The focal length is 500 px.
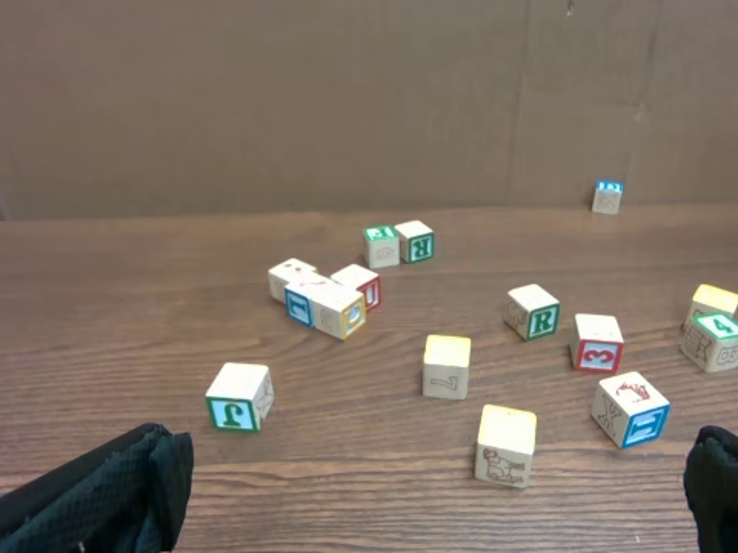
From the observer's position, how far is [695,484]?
86mm

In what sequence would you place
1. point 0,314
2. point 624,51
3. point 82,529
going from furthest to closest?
point 624,51, point 0,314, point 82,529

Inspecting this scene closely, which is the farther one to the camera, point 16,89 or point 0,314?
point 16,89

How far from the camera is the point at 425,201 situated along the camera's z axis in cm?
63.0

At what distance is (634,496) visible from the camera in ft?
0.854

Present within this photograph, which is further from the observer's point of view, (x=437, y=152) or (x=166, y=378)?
(x=437, y=152)

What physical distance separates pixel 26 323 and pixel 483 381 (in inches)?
15.00

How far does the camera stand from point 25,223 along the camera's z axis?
635 millimetres

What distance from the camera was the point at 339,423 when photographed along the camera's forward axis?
324 mm

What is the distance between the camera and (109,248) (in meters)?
0.564

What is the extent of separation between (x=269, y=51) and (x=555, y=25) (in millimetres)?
312

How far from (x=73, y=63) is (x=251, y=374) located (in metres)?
0.471

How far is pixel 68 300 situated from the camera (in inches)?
18.71

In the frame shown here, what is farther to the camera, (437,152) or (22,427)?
(437,152)

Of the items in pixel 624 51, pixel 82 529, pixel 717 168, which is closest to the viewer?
pixel 82 529

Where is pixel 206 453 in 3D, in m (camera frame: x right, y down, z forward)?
(-0.096, 0.107, 0.310)

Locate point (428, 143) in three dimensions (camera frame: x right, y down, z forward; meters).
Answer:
(0.071, -0.159, 0.592)

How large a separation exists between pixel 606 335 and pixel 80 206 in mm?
648

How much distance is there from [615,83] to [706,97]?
0.370ft

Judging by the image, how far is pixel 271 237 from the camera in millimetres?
568

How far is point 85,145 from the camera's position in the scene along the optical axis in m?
0.634

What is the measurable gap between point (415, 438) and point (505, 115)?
0.408 m

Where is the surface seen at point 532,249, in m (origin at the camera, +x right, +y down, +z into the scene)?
(0.173, -0.028, 0.512)
